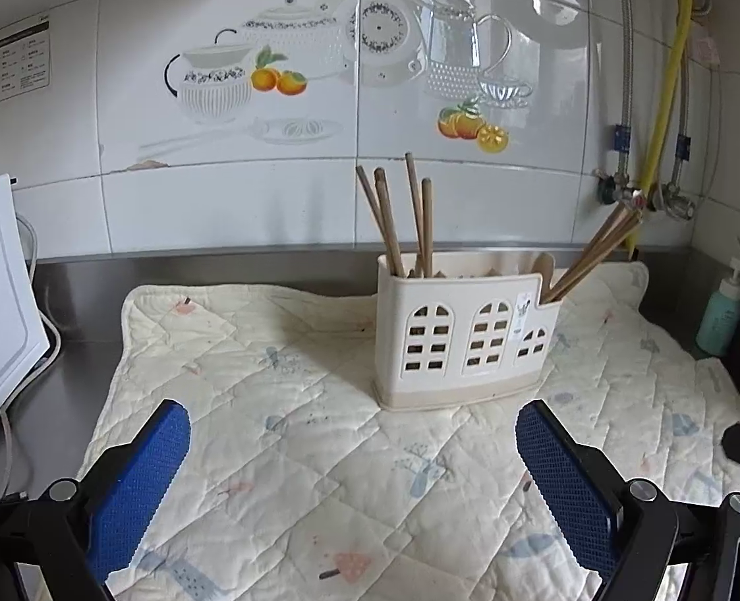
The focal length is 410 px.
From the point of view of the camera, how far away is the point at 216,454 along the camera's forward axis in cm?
32.4

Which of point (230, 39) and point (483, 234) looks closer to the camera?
point (230, 39)

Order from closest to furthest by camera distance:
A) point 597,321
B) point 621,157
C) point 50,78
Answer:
point 50,78, point 621,157, point 597,321

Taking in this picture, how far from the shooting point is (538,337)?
1.325 feet

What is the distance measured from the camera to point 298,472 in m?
0.315

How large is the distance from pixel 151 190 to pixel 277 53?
8.94 inches

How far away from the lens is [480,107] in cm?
46.1

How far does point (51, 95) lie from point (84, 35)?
9.0cm

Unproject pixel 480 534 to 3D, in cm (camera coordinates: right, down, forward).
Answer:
(8.5, 17.7, 26.3)

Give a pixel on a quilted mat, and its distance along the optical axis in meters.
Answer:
[323, 495], 0.295 meters

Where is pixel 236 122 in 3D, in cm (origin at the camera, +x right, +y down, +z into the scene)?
(-15.5, -20.8, 42.5)

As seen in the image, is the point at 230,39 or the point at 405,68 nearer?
the point at 230,39

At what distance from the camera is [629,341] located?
1.691 ft

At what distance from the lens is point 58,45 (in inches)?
12.76

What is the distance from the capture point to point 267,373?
0.439m

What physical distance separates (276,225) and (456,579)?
1.397 ft

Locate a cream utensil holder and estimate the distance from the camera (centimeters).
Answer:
[464,344], 37.6 centimeters

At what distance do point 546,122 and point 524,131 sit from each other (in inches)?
1.50

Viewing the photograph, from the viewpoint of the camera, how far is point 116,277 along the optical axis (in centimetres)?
46.3
